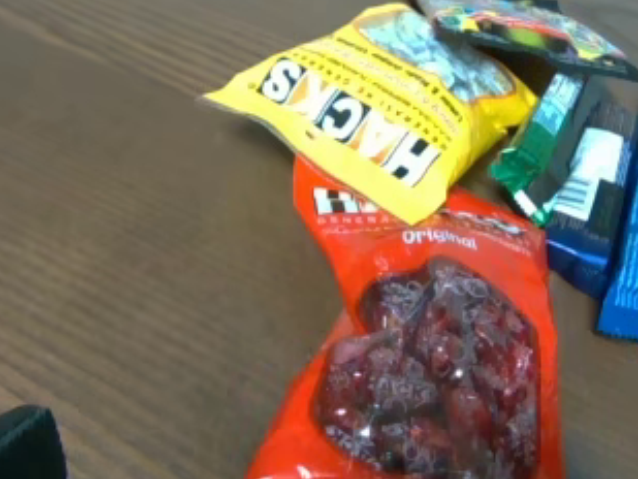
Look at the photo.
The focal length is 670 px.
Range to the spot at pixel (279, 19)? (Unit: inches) 16.1 in
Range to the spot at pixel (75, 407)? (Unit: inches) 9.2 in
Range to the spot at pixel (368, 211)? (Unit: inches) 10.2 in
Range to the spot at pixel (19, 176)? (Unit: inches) 11.8 in
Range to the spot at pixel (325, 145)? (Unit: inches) 10.9 in
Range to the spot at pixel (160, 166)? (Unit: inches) 12.3 in
